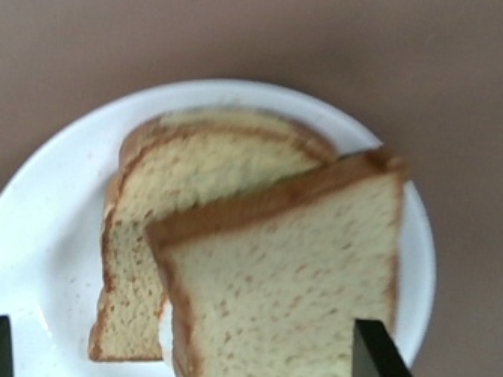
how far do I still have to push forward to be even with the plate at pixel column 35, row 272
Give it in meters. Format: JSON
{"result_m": 0.108}
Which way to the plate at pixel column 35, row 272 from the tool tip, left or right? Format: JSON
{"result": "left"}
